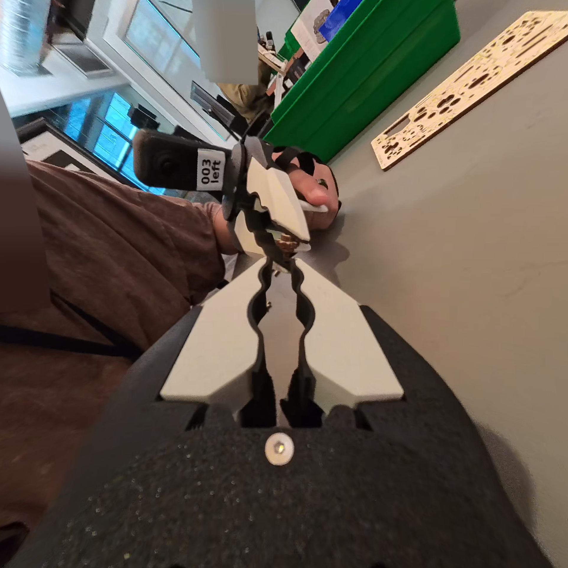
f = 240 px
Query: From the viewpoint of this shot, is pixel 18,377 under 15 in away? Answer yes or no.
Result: Yes
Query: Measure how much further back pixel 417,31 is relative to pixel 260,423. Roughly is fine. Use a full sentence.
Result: Pixel 417,31 is farther from the camera than pixel 260,423 by 4 in.
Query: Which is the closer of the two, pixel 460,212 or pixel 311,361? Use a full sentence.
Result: Of pixel 460,212 and pixel 311,361, the one in front from the camera's view is pixel 311,361.
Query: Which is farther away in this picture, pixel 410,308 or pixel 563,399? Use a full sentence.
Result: Of pixel 410,308 and pixel 563,399, the one with the larger depth is pixel 410,308.
